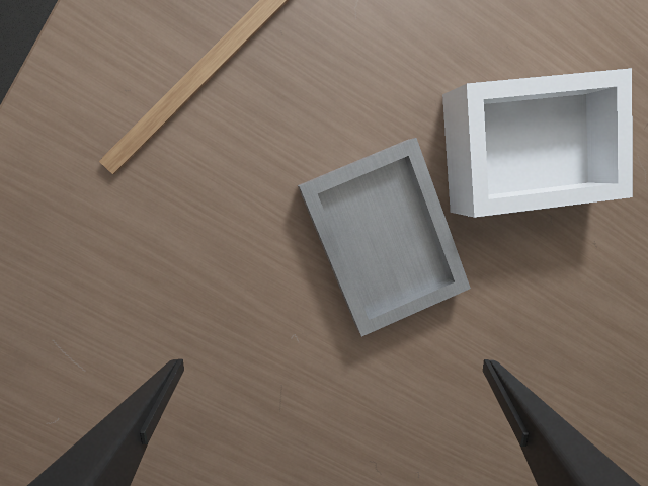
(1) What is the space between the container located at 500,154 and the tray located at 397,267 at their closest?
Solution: Approximately 1 centimeter
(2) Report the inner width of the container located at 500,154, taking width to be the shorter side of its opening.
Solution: Approximately 5 centimeters
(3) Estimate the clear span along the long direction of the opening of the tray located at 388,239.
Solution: Approximately 7 centimeters
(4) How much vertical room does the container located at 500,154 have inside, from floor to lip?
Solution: Approximately 2 centimeters
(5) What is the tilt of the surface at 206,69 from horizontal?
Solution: Approximately 1 degree
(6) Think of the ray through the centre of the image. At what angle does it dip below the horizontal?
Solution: Approximately 79 degrees
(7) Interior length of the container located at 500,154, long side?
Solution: Approximately 7 centimeters
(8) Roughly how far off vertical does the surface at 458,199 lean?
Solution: Approximately 0 degrees
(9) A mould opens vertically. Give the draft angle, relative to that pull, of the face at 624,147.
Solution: Approximately 90 degrees
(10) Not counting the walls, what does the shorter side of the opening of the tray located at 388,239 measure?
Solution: Approximately 5 centimeters
